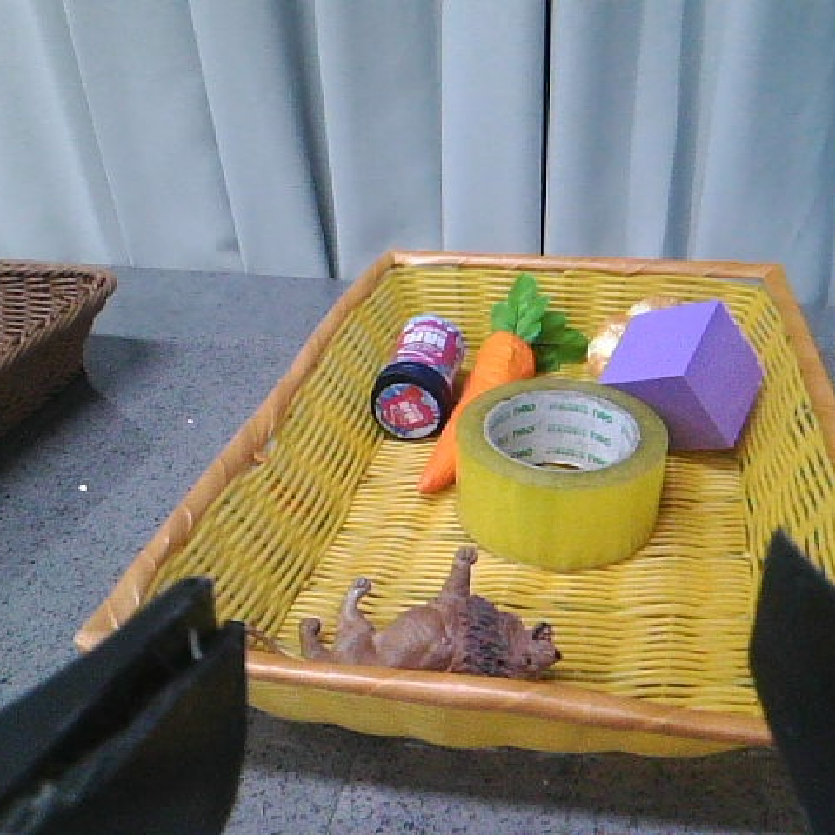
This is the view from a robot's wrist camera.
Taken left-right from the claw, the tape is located 0.044 meters to the right.
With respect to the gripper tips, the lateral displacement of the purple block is 0.106 meters to the right.
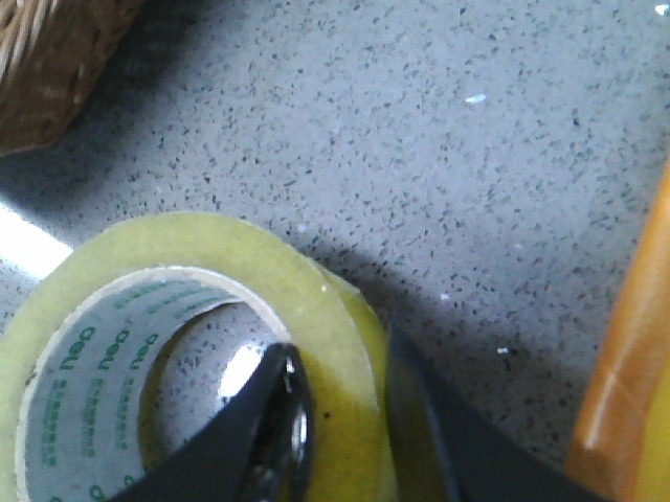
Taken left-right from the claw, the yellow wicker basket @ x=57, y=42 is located 0.100 meters to the left.
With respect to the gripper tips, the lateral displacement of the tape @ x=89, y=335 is 0.066 meters to the left.
